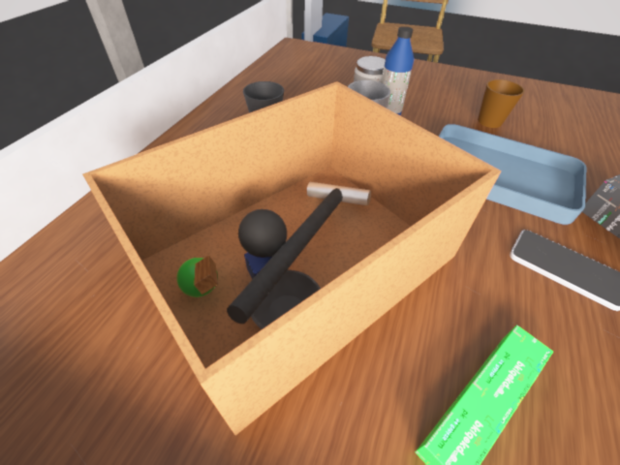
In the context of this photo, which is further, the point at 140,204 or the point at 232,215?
the point at 232,215

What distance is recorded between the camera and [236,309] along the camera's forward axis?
34.4 centimetres

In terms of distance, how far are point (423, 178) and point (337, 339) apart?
0.270 m

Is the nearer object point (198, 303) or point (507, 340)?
point (507, 340)

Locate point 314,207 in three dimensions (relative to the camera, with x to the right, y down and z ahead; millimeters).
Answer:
(8, -44, 604)

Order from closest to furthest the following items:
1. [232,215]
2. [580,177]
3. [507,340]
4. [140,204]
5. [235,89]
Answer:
[507,340] < [140,204] < [232,215] < [580,177] < [235,89]

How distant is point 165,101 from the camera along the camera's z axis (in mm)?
736

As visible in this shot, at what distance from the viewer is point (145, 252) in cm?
51.5

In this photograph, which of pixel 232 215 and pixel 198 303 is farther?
pixel 232 215

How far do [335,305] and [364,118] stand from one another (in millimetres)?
342

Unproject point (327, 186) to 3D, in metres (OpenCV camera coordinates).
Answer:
(0.031, -0.081, 0.594)

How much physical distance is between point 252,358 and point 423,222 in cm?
21.5

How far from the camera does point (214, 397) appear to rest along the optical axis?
10.73 inches

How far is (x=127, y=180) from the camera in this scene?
0.428 m

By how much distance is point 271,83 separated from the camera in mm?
753

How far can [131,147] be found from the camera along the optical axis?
68.7 centimetres

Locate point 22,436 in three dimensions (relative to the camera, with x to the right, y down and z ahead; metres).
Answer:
(-0.310, 0.220, 0.366)

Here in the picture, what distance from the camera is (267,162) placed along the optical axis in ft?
1.855

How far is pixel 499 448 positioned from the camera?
0.366 m

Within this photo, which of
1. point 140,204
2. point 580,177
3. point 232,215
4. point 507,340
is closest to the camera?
point 507,340

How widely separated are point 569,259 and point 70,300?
2.447 feet

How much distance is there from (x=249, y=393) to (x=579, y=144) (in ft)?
2.837

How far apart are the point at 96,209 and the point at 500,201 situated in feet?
2.380
